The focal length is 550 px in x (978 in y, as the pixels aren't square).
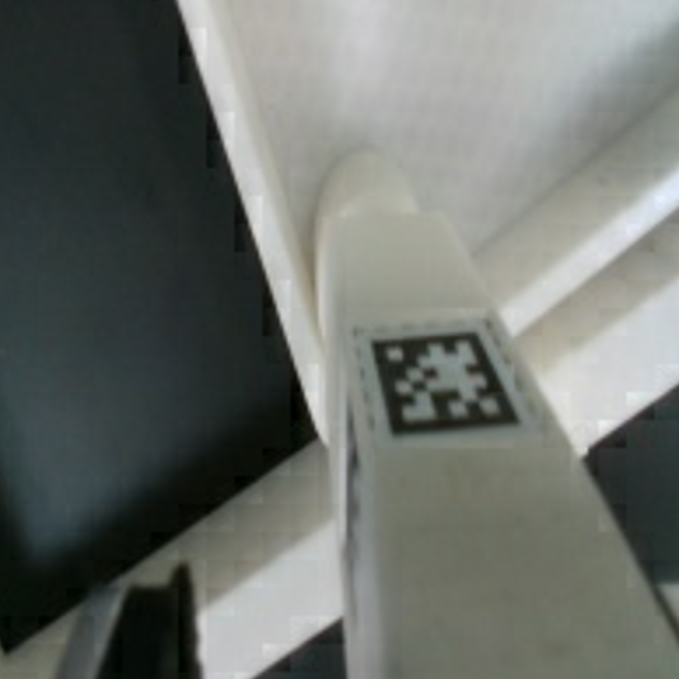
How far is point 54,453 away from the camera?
18.7 centimetres

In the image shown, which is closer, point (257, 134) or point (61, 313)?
point (257, 134)

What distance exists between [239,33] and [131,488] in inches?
3.78

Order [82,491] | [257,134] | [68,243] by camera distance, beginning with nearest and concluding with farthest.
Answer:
1. [257,134]
2. [68,243]
3. [82,491]

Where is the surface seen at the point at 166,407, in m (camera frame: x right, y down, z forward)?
(-0.058, 0.013, 0.186)

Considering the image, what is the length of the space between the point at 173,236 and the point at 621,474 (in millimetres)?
169

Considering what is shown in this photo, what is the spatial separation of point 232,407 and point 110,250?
0.047 metres

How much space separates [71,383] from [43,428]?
14 millimetres

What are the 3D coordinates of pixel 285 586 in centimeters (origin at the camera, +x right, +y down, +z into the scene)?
(-1.7, 4.3, 17.4)

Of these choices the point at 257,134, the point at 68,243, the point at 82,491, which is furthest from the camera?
the point at 82,491

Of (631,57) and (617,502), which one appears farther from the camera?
(617,502)

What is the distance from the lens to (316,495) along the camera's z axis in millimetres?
178

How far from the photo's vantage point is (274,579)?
0.568 ft

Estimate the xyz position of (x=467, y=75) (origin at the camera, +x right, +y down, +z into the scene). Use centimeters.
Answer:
(3.8, -4.5, 16.4)

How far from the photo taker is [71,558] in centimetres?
19.8

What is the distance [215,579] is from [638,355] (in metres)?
0.137

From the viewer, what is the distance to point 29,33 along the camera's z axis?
156 millimetres

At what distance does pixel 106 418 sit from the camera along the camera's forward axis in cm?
18.6

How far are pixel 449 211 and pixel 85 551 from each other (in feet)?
0.465

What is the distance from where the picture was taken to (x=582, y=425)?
0.169 metres

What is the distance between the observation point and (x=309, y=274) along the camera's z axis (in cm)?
17.2

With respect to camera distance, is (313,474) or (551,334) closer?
(551,334)

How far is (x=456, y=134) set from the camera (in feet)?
0.553
